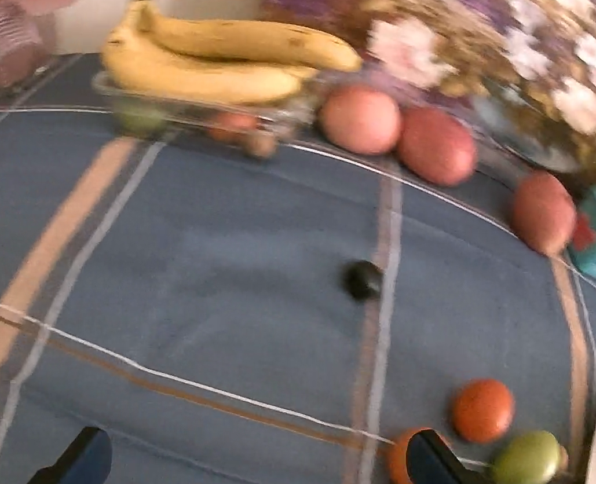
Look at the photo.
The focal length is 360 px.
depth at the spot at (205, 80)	246 mm
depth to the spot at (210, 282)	208 mm
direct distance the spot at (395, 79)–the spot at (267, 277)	256 mm
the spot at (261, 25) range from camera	255 mm
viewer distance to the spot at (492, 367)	214 mm
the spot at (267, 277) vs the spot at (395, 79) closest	The spot at (267, 277)
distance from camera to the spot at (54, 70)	373 mm
